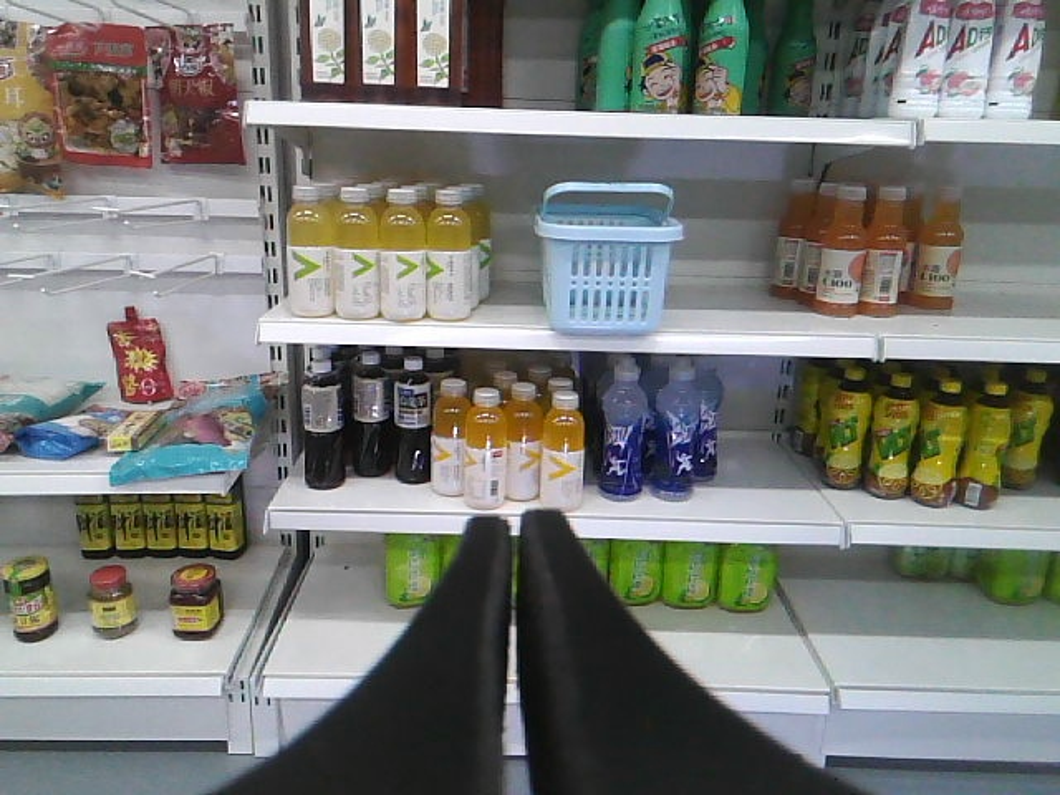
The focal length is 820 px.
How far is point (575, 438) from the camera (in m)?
1.23
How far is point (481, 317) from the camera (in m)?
1.22
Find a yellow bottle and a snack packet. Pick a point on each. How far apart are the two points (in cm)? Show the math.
Yellow bottle: pixel (565, 426), depth ≈ 122.5 cm
Snack packet: pixel (96, 62), depth ≈ 131.4 cm
Offset across the image ≈ 93.7 cm
Depth offset = 131.4 − 122.5 = 8.9 cm
Distance = √(offset across the image² + depth offset²) = √(93.7² + 8.9²) = 94.1 cm
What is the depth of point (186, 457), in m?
1.21
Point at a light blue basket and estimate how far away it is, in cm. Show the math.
Position in the image: (605, 252)
Opposite edges: (544, 258), (668, 258)
Size in pixels = 668 − 544 = 124 px
Real size ≈ 16.6 cm
Depth = focal length × real size / size in pixels = 820 × 16.6 / 124 = 109.8 cm
